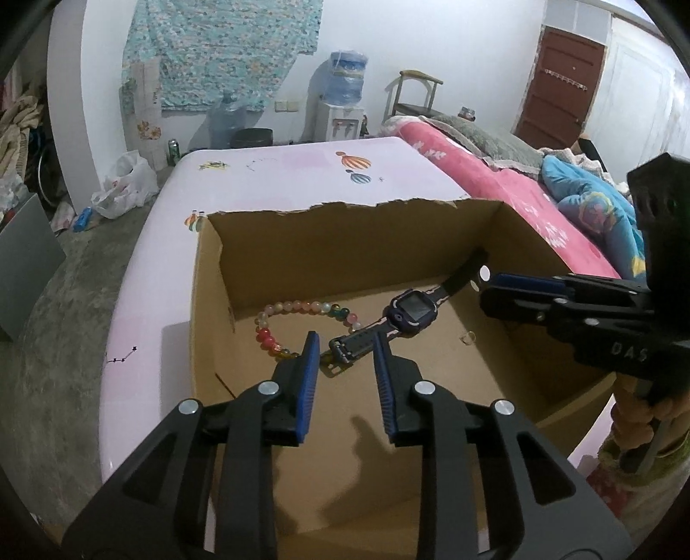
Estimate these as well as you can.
Q: By what amount is the spot at x=371, y=306 deeper than the spot at x=494, y=280? In cm, please. Digits only.
A: 11.2
Q: What's the length of the vector from the spot at x=562, y=219 to the spot at x=371, y=306? In cm, please. Digits only.
A: 58.4
Q: Distance of the spot at x=327, y=251 from the lens? In cm, please. Digits only.
A: 22.5
Q: Estimate the distance between the camera and the spot at x=562, y=219. In cm, please. Digits only.
A: 48.9
